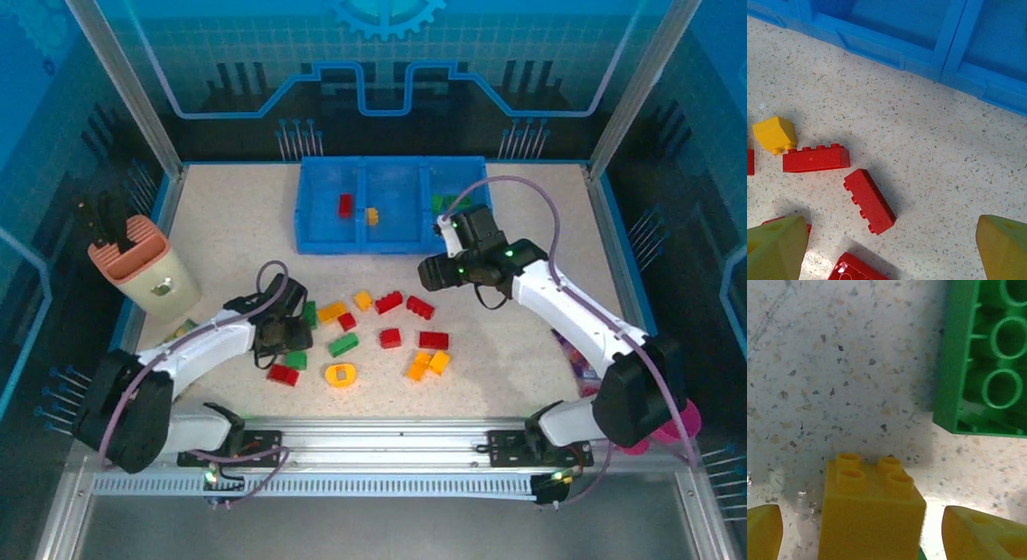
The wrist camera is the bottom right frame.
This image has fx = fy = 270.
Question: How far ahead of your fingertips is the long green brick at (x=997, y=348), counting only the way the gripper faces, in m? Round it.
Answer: Around 0.03 m.

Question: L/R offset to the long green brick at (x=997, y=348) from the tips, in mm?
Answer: Right 48 mm.

